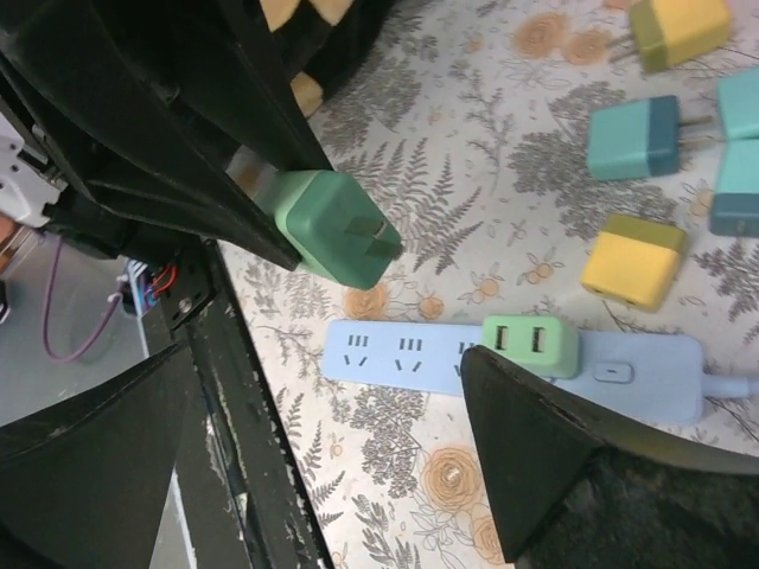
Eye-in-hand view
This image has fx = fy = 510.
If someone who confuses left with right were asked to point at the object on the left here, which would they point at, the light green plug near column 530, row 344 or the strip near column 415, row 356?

the light green plug

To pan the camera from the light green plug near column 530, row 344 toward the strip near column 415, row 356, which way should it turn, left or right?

left

